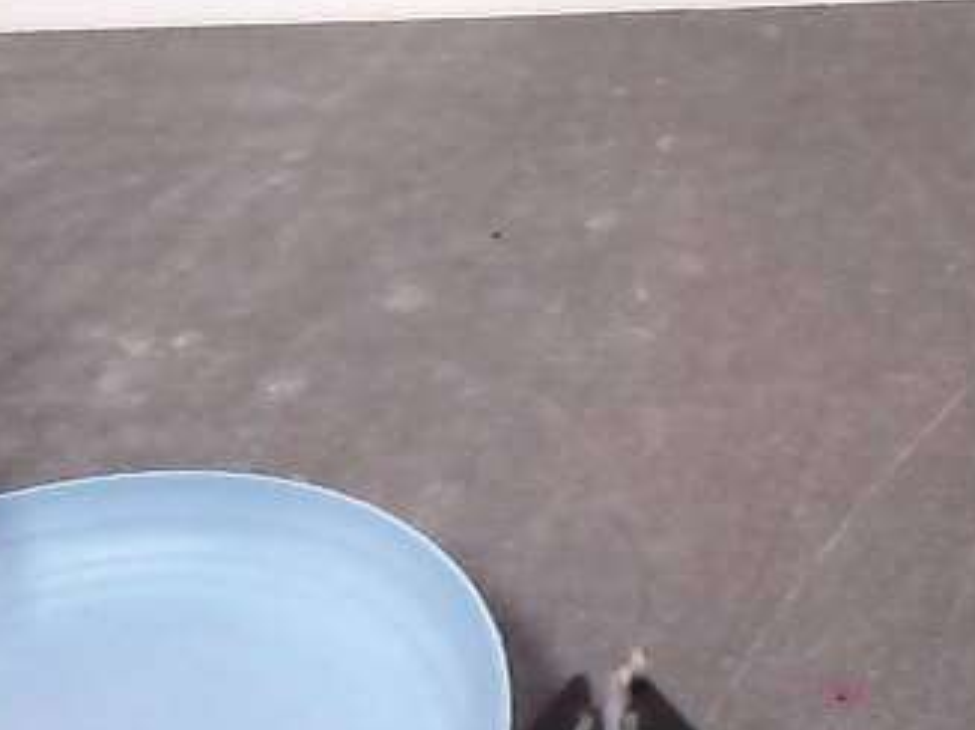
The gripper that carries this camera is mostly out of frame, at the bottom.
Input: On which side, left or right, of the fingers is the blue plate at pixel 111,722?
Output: To line up with the blue plate at pixel 111,722, the gripper must shift left.
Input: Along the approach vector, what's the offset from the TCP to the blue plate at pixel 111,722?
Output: Projected onto the approach axis, the distance from the fingertips to the blue plate at pixel 111,722 comes to 14.8 cm.
